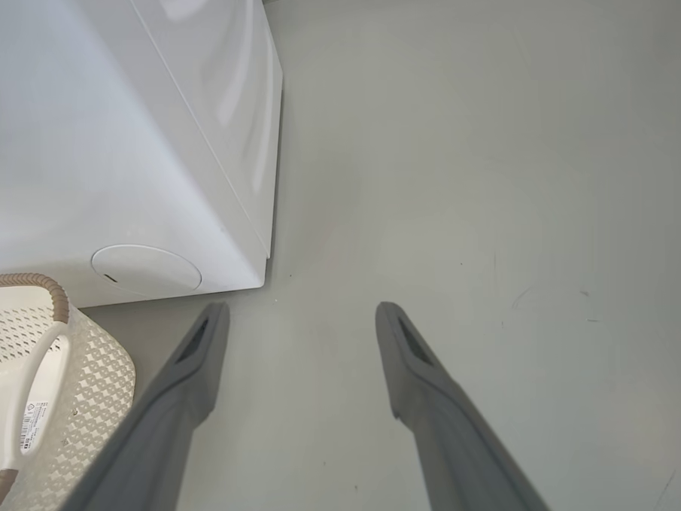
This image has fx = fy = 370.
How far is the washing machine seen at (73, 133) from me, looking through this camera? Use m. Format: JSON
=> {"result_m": 0.204}
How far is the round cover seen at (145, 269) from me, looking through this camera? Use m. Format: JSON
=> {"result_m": 0.341}
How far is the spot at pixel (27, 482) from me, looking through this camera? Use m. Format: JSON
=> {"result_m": 0.220}
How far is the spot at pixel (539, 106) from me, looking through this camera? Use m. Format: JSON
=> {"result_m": 0.494}
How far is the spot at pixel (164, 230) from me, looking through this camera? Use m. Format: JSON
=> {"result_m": 0.290}
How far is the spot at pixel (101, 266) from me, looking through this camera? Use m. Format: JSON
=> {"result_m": 0.332}
